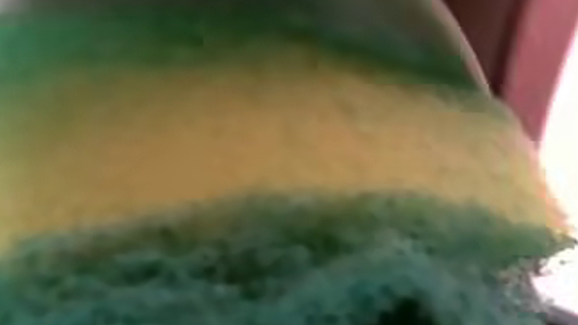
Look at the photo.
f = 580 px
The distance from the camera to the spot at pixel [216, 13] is 3 inches.
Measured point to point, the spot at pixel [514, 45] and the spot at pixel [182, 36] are 3 inches apart.
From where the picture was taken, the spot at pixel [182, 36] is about 3 inches away.
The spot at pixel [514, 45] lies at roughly 5 inches from the camera.
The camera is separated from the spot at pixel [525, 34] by 5 inches.
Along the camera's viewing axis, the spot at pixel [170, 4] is 3 inches out.
